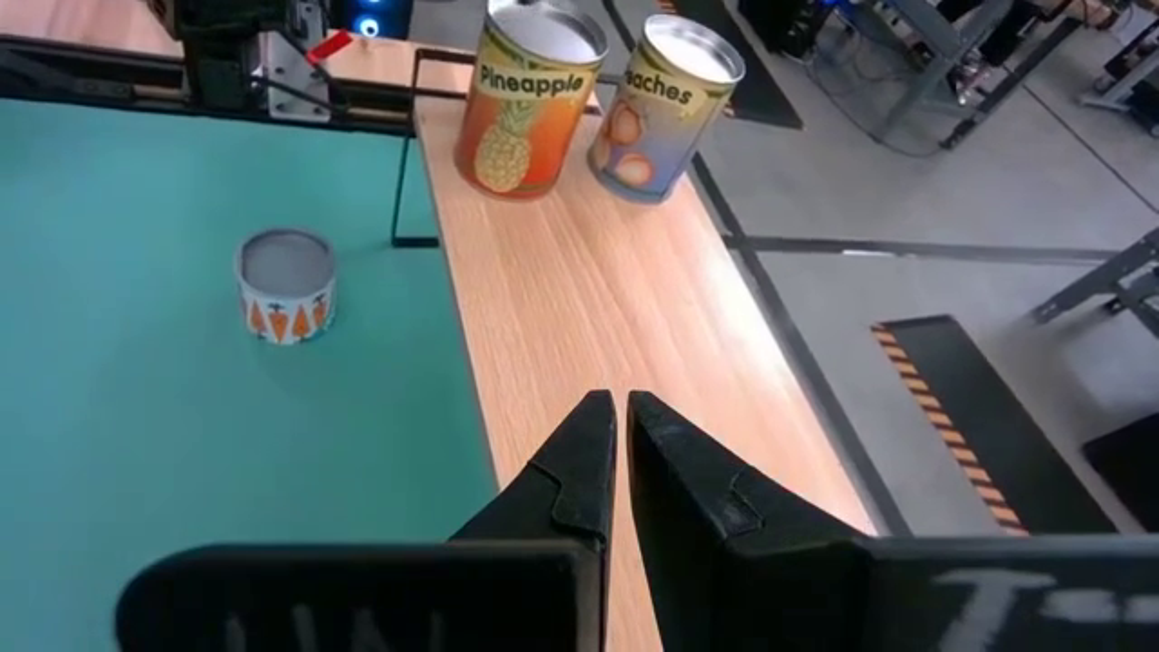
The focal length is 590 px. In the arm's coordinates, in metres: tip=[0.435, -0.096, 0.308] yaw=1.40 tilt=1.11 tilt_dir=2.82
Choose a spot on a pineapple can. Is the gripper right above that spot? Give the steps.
Pineapple can: at (527, 98)
Going straight down, the gripper lands: below the image
Offset right in the image ≈ -0.018 m
Offset up in the image ≈ 0.236 m
Image right, in the arm's axes = (cos(yaw), sin(yaw)) = (cos(1.40), sin(1.40)) = (0.170, 0.985)
Image up, in the arm's axes = (-sin(yaw), cos(yaw)) = (-0.985, 0.170)
Move = offset right × image right + offset up × image up = -0.018 × (0.170, 0.985) + 0.236 × (-0.985, 0.170) = (-0.236, 0.022) m
New position = tip + move = (0.435, -0.096) + (-0.236, 0.022) = (0.199, -0.074) m
Length of the move = √((-0.236)² + 0.022²) = 0.237 m
Lined up (within 0.02 m)? 0.237 ≥ 0.02, so no
